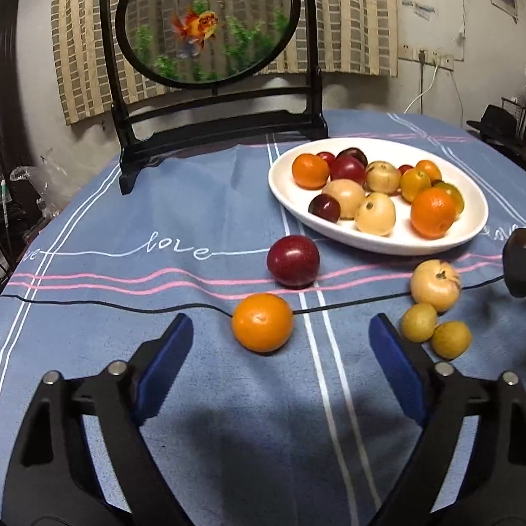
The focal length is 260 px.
Trimming one side off the image so that the black stand at pixel [138, 154] stays in, which side goes, the right or left?
1. right
2. left
1
If the black stand at pixel [138, 154] were slid sideways to the farther side edge of the photo, which edge would it reach, right or left?
1. left
2. right
2
